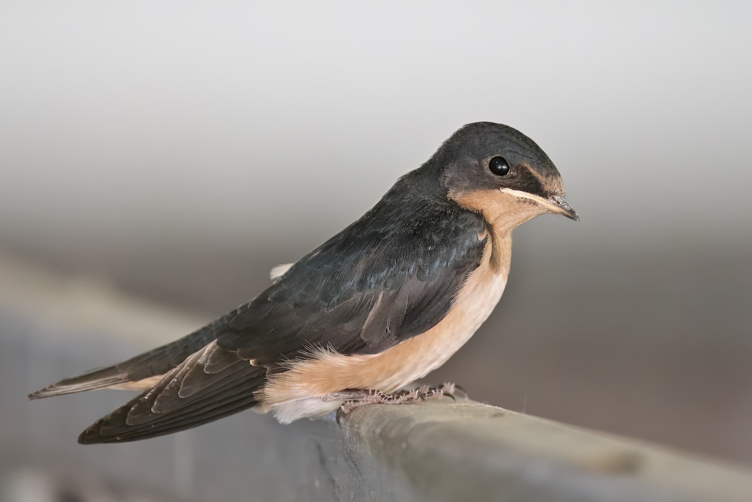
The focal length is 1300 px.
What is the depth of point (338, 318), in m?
0.307
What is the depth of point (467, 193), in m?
0.322
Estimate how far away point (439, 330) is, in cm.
30.9
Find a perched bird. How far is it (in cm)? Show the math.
Pixel: (353, 302)
Edge pixels: (82, 442), (559, 178)
Size in the image = √((559 - 82)² + (442 - 178)²) = 545 px
Real size ≈ 13.0 cm
Depth = focal length × real size / size in the image = 1300 × 13.0 / 545 = 31.0 cm
